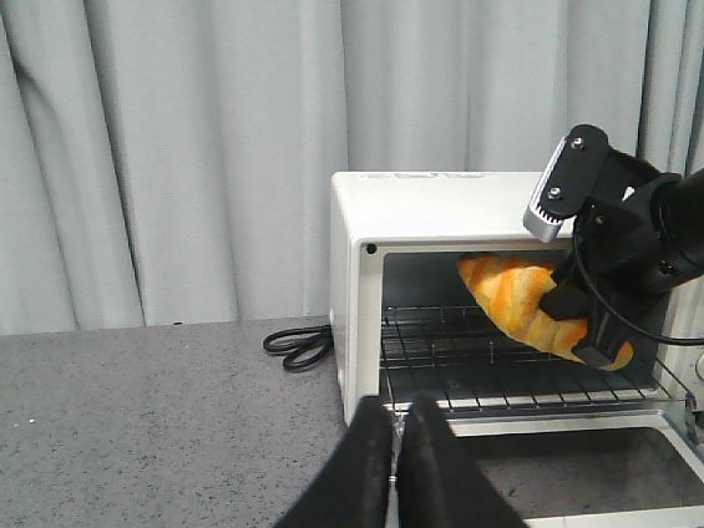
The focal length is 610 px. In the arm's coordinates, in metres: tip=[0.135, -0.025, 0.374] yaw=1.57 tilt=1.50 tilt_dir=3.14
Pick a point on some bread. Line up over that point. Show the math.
Bread: pixel (507, 284)
Where the gripper would land: below the image
Gap right in the image ≈ 0.094 m
Gap up in the image ≈ 0.322 m
Image right, in the arm's axes = (cos(yaw), sin(yaw)) = (cos(1.57), sin(1.57)) = (0.001, 1.000)
Image up, in the arm's axes = (-sin(yaw), cos(yaw)) = (-1.000, 0.001)
Move = gap right · image right + gap up · image up = 0.094 · (0.001, 1.000) + 0.322 · (-1.000, 0.001) = (-0.322, 0.094) m
New position = tip + move = (0.135, -0.025) + (-0.322, 0.094) = (-0.187, 0.069) m
Length of the move = √((-0.322)² + 0.094²) = 0.335 m
Lined up to begin with (within 0.02 m)? 0.335 ≥ 0.02, so no
